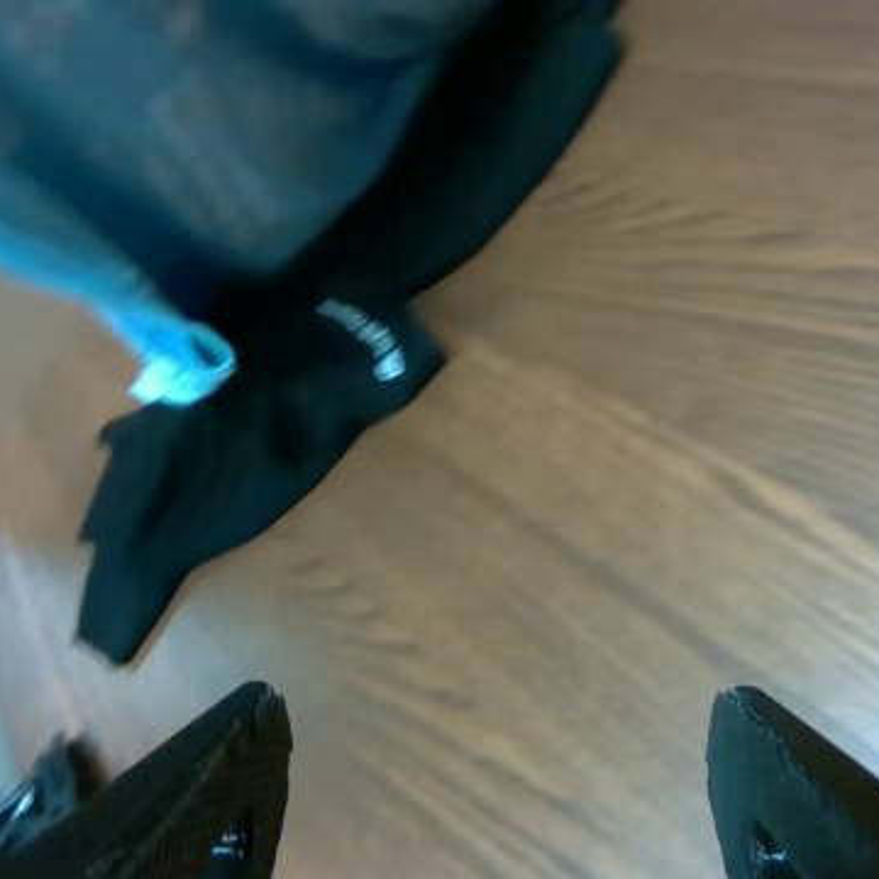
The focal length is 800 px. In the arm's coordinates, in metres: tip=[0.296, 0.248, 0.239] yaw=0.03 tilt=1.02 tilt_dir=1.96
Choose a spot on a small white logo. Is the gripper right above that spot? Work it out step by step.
Small white logo: pixel (347, 316)
Spot straight below the gripper: (844, 819)
Offset right in the picture ≈ -0.244 m
Offset up in the picture ≈ 0.298 m
Picture right, in the arm's axes = (cos(yaw), sin(yaw)) = (cos(0.03), sin(0.03)) = (1.000, 0.030)
Picture up, in the arm's axes = (-sin(yaw), cos(yaw)) = (-0.030, 1.000)
Move = offset right × picture right + offset up × picture up = -0.244 × (1.000, 0.030) + 0.298 × (-0.030, 1.000) = (-0.253, 0.291) m
Goal = tip + move = (0.296, 0.248) + (-0.253, 0.291) = (0.043, 0.539) m
Distance to move = √((-0.253)² + 0.291²) = 0.386 m
Lined up (within 0.02 m)? 0.386 ≥ 0.02, so no
